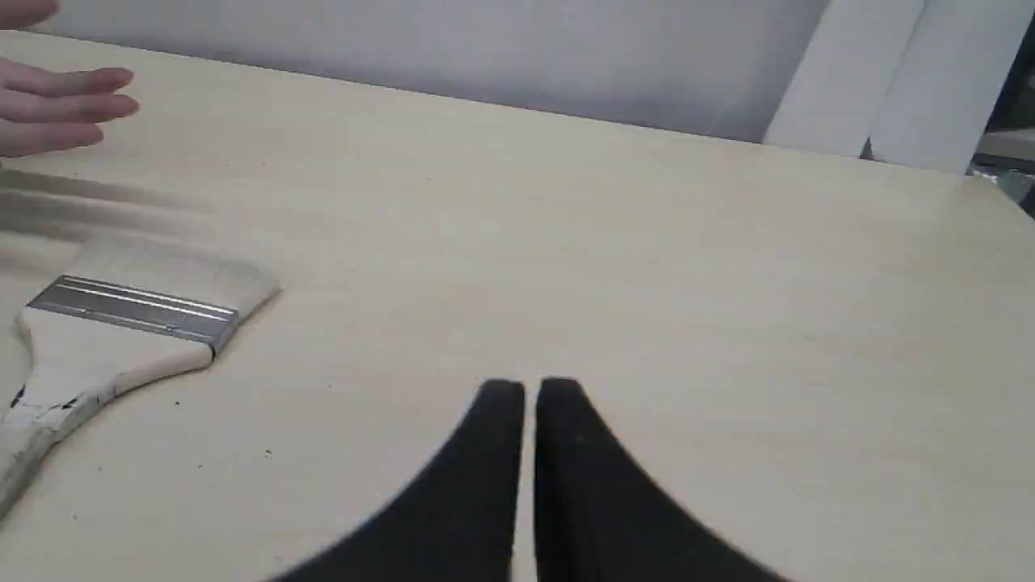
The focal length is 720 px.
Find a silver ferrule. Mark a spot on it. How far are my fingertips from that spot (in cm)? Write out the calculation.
Where the fingertips would meet: pixel (530, 431), depth ≈ 12.1 cm
Silver ferrule: pixel (131, 308), depth ≈ 36.4 cm
Ahead = object depth - fingertip depth = 36.4 - 12.1 = 24.3 cm
Right of the fingertips ≈ -19.5 cm
Down from the fingertips ≈ -0.9 cm
Total distance = sqrt(ahead^2 + right^2 + down^2) = sqrt(24.3^2 + (-19.5)^2 + (-0.9)^2) = 31.2 cm
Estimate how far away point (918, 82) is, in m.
0.655
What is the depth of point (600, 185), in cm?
57.6
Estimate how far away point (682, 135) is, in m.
0.696
